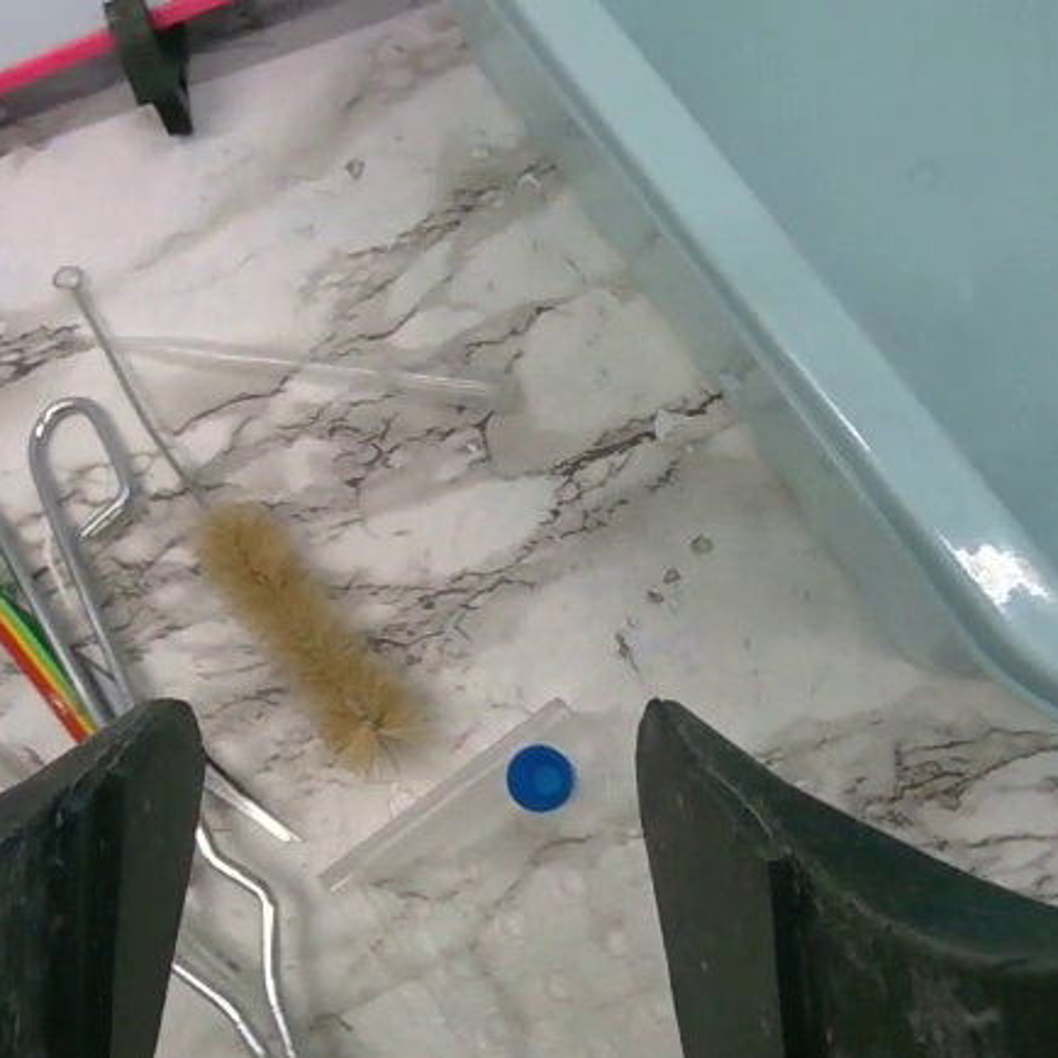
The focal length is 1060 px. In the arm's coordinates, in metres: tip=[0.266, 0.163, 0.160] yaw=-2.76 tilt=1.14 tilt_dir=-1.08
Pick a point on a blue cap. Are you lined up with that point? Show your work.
Blue cap: at (542, 769)
Spot straight below the gripper: (497, 763)
Offset right in the picture: about 0.008 m
Offset up in the picture: about -0.001 m
Picture right, in the arm's axes = (cos(yaw), sin(yaw)) = (cos(-2.76), sin(-2.76)) = (-0.928, -0.372)
Picture up, in the arm's axes = (-sin(yaw), cos(yaw)) = (0.372, -0.928)
Move = offset right * picture right + offset up * picture up = 0.008 * (-0.928, -0.372) + (-0.001) * (0.372, -0.928) = (-0.008, -0.002) m
New position = tip + move = (0.266, 0.163) + (-0.008, -0.002) = (0.258, 0.161) m
Length of the move = sqrt((-0.008)^2 + (-0.002)^2) = 0.008 m
Lined up (within 0.02 m)? 0.008 < 0.02, so yes
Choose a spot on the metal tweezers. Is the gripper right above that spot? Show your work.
Metal tweezers: at (106, 688)
Spot straight below the gripper: (497, 763)
Offset right in the picture: about -0.137 m
Offset up in the picture: about 0.032 m
Picture right, in the arm's axes = (cos(yaw), sin(yaw)) = (cos(-2.76), sin(-2.76)) = (-0.928, -0.372)
Picture up, in the arm's axes = (-sin(yaw), cos(yaw)) = (0.372, -0.928)
Move = offset right * picture right + offset up * picture up = -0.137 * (-0.928, -0.372) + 0.032 * (0.372, -0.928) = (0.139, 0.021) m
New position = tip + move = (0.266, 0.163) + (0.139, 0.021) = (0.405, 0.184) m
Length of the move = sqrt(0.139^2 + 0.021^2) = 0.141 m
Lined up (within 0.02 m)? 0.141 >= 0.02, so no
